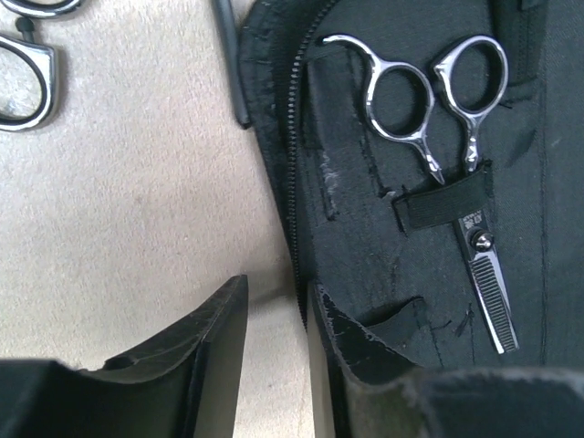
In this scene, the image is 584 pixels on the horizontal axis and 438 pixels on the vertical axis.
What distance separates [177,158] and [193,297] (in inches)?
2.09

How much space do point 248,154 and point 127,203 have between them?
0.144ft

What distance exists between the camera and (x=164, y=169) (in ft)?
0.43

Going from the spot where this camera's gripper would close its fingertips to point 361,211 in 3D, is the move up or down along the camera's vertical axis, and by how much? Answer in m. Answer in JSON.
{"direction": "up", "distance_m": 0.028}

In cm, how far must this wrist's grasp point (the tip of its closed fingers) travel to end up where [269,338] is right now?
2.9

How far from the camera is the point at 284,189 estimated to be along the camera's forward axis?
13.7cm

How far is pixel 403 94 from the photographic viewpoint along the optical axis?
0.13 meters

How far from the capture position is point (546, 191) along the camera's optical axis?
0.15m

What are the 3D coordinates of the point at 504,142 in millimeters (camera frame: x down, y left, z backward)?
(-29, -80, -147)

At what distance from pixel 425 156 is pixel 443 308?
71mm

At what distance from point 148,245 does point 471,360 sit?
0.511 ft

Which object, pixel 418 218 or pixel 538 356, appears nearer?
pixel 418 218

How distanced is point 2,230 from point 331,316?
108 mm

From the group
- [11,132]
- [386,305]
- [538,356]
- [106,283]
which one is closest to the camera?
[11,132]

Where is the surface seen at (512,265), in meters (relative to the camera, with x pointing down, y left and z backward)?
(0.020, -0.095, -0.167)

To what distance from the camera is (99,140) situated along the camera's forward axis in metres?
0.12

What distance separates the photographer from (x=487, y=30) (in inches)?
5.12

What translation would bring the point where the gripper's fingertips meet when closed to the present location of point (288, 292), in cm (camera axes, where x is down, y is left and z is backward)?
(0.4, -0.5, -1.0)

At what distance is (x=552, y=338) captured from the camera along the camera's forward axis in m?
0.19

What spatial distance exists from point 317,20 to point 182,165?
0.06 metres

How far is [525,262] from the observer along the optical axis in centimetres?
16.7

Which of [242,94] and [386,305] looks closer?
[242,94]

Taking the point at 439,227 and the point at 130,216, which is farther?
the point at 439,227

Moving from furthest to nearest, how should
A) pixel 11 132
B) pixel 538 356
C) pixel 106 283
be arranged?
pixel 538 356 > pixel 106 283 > pixel 11 132

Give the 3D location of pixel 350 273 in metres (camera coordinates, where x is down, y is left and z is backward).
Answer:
(0.021, -0.023, -0.154)

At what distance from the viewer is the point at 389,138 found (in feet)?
0.44

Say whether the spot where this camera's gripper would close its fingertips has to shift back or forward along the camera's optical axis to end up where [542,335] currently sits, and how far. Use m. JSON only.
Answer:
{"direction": "forward", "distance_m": 0.037}
